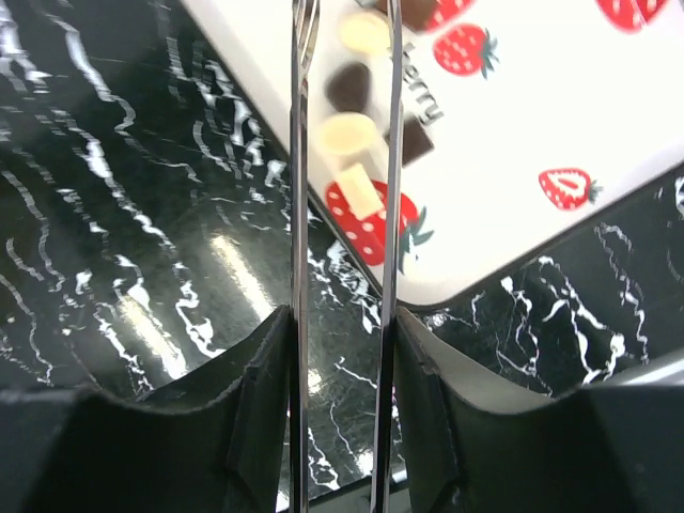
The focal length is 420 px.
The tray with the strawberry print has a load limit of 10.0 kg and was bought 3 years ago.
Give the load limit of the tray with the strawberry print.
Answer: The tray's load limit is 10.0 kg.
How far does the chocolate @ (x=348, y=86) sit to either side of the jaws?
Answer: 4 mm right.
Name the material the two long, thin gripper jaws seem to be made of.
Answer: Shiny metal
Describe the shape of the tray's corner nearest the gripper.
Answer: Rounded corner
Along the approach axis only, how far from the fingertips to the chocolate @ (x=348, y=86)?
Answer: 194 mm.
The white tray @ (x=513, y=118) sideways from the fingers: how far?
Answer: 119 mm right.
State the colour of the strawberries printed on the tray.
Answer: The printed strawberries are red with green leaves.
